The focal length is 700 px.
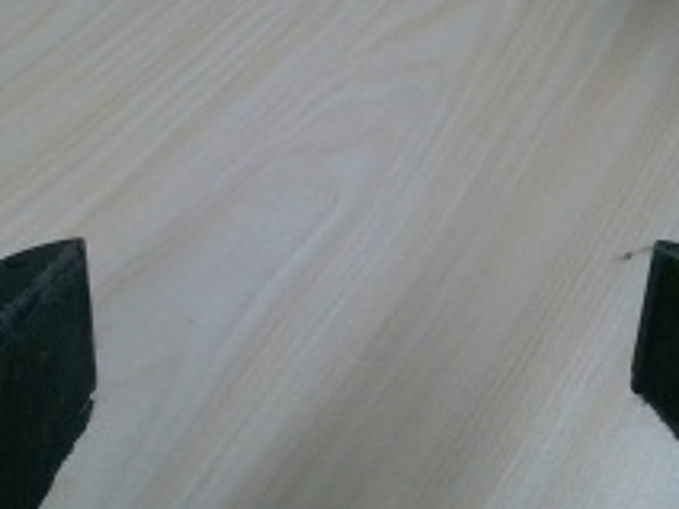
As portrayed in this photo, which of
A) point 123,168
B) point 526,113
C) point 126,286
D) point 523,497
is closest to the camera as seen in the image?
point 523,497

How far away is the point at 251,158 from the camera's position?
0.229 metres

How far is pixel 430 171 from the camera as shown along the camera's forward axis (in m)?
0.231

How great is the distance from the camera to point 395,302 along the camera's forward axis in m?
0.207

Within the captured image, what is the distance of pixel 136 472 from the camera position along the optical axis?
0.180 metres

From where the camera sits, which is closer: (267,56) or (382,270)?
(382,270)

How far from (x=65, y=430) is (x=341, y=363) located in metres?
0.117

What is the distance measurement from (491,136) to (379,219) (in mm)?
53

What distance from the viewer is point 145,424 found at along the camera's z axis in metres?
0.185

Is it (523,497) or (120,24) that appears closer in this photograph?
(523,497)

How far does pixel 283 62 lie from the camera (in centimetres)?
25.1

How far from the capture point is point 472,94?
24.8 cm

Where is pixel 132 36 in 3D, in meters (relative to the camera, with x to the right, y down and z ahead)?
(-0.078, -0.081, 0.254)

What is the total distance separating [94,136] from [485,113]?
135 mm

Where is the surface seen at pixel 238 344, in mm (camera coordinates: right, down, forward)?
(-29, 25, 198)

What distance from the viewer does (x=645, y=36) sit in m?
0.268

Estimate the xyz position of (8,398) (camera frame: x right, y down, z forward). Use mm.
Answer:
(-35, 15, 72)

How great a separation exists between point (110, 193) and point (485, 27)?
0.153 m

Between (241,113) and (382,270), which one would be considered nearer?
(382,270)

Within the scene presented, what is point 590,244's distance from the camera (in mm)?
221

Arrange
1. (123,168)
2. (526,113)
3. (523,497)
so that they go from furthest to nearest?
(526,113) > (123,168) > (523,497)

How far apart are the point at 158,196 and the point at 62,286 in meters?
0.139

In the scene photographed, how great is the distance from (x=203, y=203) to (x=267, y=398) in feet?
0.220
